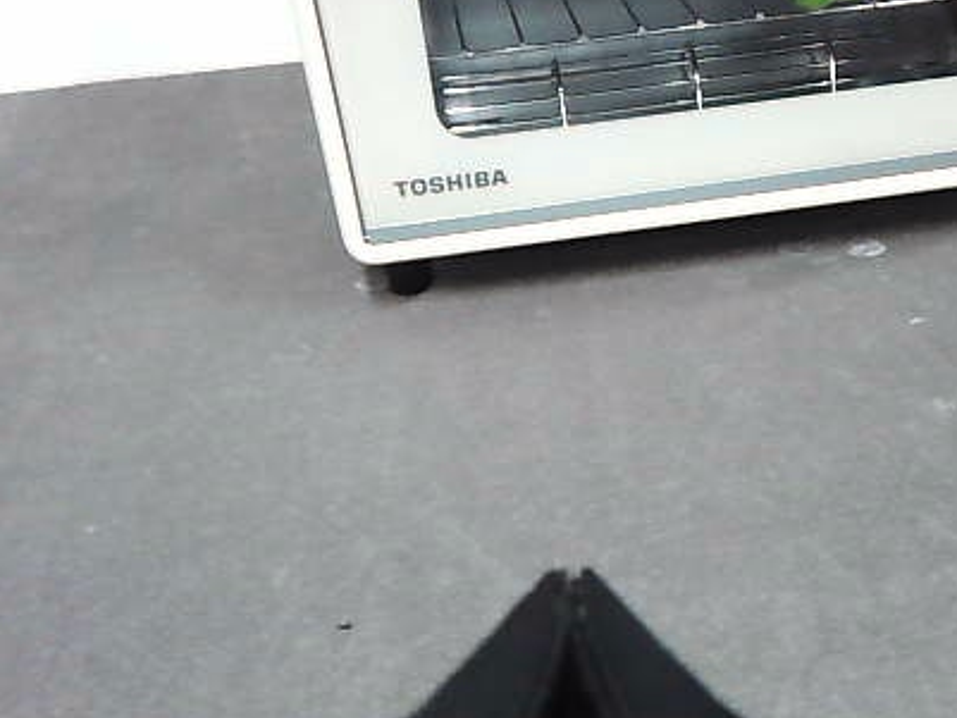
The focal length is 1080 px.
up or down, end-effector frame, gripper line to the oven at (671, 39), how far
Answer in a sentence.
Nudge it 5.2 cm up.
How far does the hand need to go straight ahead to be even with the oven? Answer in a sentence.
The oven is 29.8 cm ahead.
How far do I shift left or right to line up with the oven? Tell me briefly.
Looks like 3.5 cm right.
